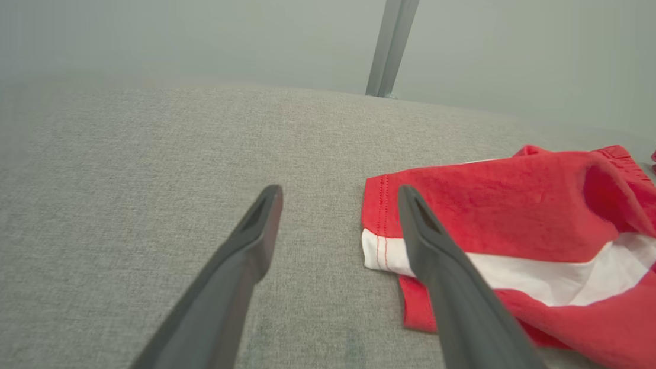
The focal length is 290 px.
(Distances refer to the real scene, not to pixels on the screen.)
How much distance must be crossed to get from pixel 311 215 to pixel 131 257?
0.106 metres

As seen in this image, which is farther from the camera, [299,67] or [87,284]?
[299,67]

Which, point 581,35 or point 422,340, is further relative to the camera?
point 581,35

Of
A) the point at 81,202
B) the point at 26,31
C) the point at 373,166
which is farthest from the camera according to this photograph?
the point at 26,31

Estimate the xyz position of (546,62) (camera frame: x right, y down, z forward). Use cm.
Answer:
(51.1, -28.5, 65.4)

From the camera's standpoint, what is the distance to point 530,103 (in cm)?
72.5

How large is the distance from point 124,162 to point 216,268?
0.185 metres

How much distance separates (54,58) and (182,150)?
22.95 inches

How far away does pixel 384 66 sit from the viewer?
64.8 centimetres

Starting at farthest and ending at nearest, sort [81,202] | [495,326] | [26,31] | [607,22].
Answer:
1. [607,22]
2. [26,31]
3. [81,202]
4. [495,326]

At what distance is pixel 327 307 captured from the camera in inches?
6.12

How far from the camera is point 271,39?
586mm

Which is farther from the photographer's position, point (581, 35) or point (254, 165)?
point (581, 35)

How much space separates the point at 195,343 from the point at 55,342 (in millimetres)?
122

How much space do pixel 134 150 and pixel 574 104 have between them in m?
0.957

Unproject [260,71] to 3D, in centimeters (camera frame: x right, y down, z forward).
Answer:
(-14.5, -24.4, 62.9)

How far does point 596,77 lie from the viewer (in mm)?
679

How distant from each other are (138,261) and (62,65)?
657 mm

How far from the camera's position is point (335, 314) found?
0.504 ft

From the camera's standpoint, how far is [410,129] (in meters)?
0.311

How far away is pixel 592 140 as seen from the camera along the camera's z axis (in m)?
0.372

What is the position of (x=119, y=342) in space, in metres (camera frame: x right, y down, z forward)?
(-0.094, 0.072, 0.130)

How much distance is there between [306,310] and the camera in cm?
15.3
